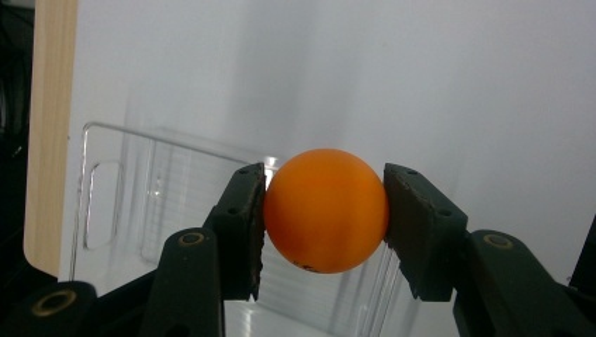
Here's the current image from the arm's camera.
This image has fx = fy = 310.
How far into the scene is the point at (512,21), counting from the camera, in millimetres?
Looks like 219 mm.
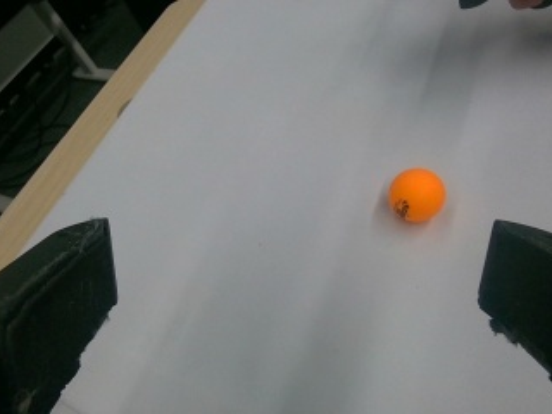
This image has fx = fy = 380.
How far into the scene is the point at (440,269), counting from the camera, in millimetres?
Looks like 273 mm.
